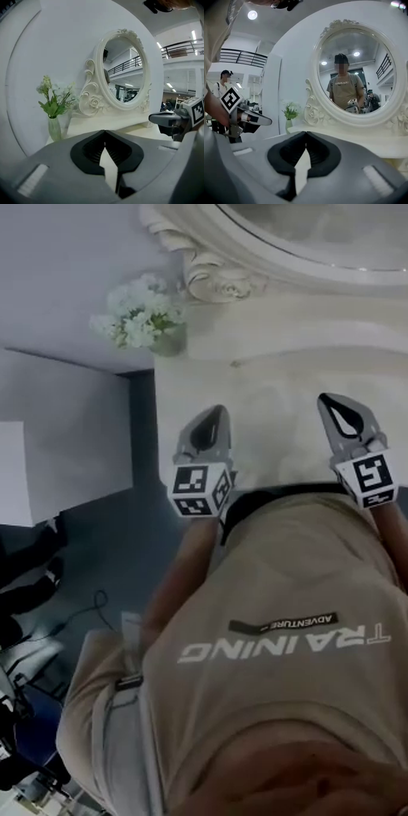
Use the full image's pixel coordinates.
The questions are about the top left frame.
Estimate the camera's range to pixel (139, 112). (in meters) Looks like 0.51 meters.
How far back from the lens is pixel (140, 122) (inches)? Roughly 14 inches from the viewpoint.
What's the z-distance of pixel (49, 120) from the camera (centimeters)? Around 20 centimeters.
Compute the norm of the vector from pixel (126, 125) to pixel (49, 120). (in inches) 15 inches
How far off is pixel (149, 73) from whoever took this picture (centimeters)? About 47 centimeters from the camera.
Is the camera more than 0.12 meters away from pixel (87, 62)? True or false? true
